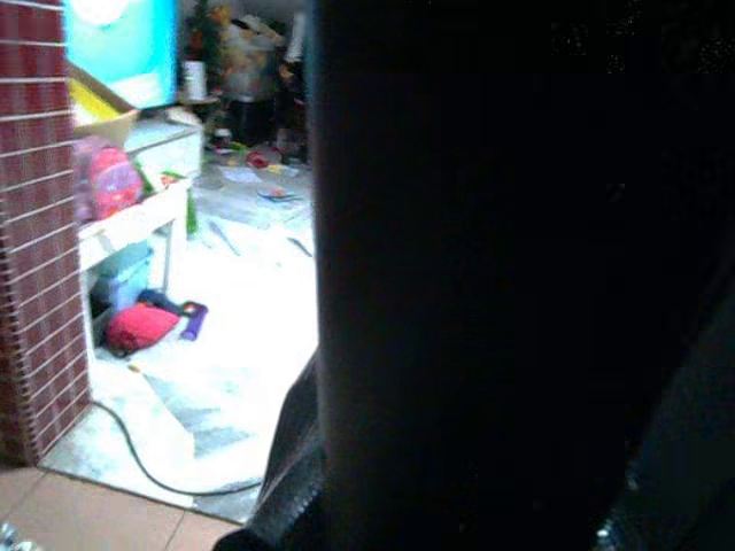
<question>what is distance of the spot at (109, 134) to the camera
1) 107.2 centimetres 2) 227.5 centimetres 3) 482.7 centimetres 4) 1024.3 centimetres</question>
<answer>1</answer>
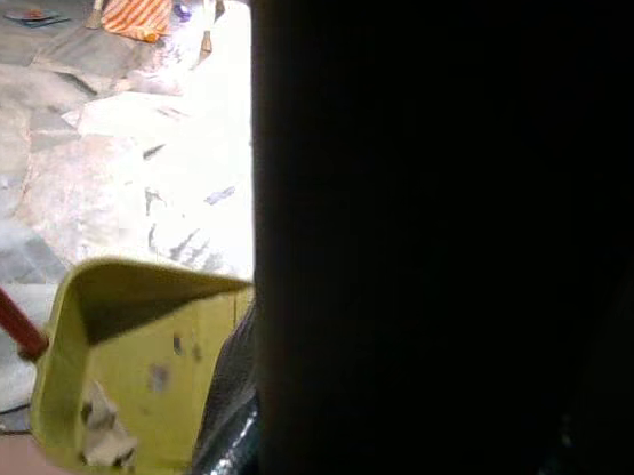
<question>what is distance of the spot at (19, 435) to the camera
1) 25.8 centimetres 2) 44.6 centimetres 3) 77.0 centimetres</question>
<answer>3</answer>
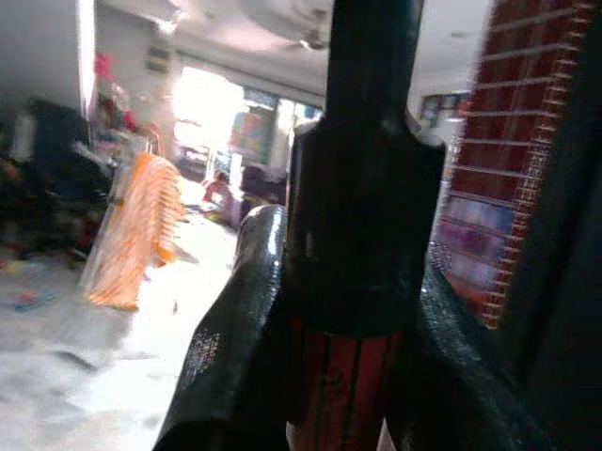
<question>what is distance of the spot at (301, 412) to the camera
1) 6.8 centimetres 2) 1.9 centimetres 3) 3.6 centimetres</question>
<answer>1</answer>
